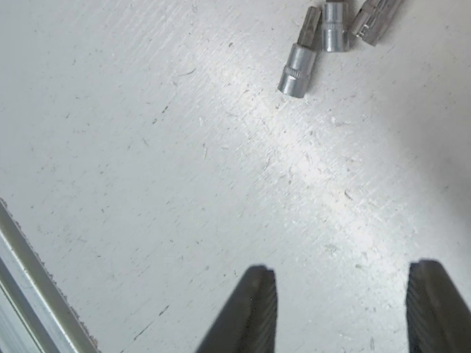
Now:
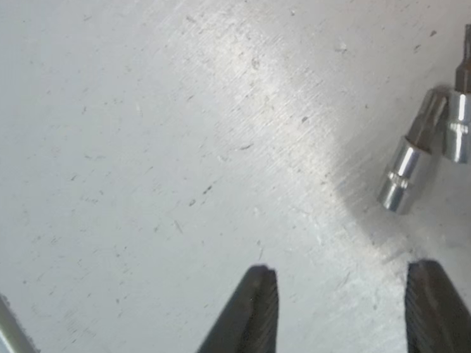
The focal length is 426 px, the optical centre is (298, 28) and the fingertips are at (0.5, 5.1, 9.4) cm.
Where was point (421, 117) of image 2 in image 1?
[305, 26]
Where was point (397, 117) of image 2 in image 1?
[292, 32]
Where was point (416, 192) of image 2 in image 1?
[306, 81]
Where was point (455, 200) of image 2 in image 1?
[337, 88]
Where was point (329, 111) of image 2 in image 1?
[247, 36]
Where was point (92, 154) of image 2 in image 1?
[80, 95]
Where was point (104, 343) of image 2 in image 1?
[93, 248]
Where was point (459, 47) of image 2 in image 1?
out of view
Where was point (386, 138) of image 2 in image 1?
[285, 48]
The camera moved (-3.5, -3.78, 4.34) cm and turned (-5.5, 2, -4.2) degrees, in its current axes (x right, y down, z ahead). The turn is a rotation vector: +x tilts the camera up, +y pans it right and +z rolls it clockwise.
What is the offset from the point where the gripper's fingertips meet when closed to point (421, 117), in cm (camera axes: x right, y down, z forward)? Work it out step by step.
Same point in image 1: (305, 26)
Lens distortion: small
Corrected for the turn = (305, 26) rotated by (5.5, -2, 4.2) degrees = (292, -15)
Shift in y = -15 - 117 = -132 px
Pixels from centre = -15 - 28 = -43 px
Depth = (focal length · move down - pixels from centre · move ahead) / shift = (426 · (-3.78) - (-43) · 4.34) / (-132) = (-1610.28 - (-186.62)) / (-132) = -1423.66 / (-132) = 10.8 cm
Right of the camera ≈ 3.1 cm
Down from the camera ≈ 2.1 cm
Offset = (right, down, depth) - fingertips = (3.1, 2.1, 10.8) - (0.5, 5.1, 9.4) = (2.6, -3.0, 1.4) cm
Would closing now pinch that exact spot? no
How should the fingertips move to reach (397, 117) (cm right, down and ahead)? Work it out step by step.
Same point in image 1: (292, 32)
Lens distortion: small
Corrected for the turn = (292, 32) rotated by (5.5, -2, 4.2) degrees = (278, -10)
Shift in y = -10 - 117 = -127 px
Pixels from centre = -10 - 28 = -38 px
Depth = (focal length · move down - pixels from centre · move ahead) / shift = (426 · (-3.78) - (-38) · 4.34) / (-127) = (-1610.28 - (-164.92)) / (-127) = -1445.36 / (-127) = 11.4 cm
Right of the camera ≈ 2.6 cm
Down from the camera ≈ 2.2 cm
Offset = (right, down, depth) - fingertips = (2.6, 2.2, 11.4) - (0.5, 5.1, 9.4) = (2.1, -2.9, 2.0) cm
Would closing now pinch that exact spot? no
